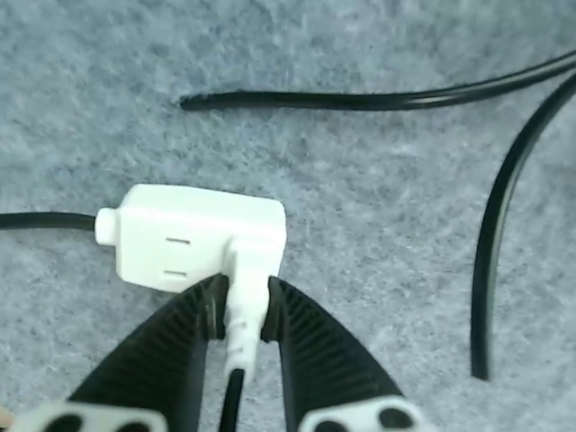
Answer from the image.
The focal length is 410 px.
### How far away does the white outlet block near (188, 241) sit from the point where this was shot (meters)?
I'd estimate 0.128 meters.

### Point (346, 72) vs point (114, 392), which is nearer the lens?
Point (114, 392) sits closer.

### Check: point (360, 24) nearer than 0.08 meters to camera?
no

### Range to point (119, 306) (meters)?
Looks like 0.149 meters.

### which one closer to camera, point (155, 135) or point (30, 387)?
Point (155, 135) is closer to the camera.

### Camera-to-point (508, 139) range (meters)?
I'd say 0.119 meters.

